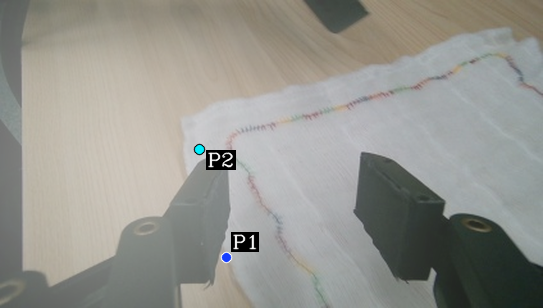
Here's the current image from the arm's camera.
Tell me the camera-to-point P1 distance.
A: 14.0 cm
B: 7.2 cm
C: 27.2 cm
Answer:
A
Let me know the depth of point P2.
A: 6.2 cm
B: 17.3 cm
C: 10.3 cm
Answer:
B
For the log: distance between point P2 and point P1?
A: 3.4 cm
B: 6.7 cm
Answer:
B
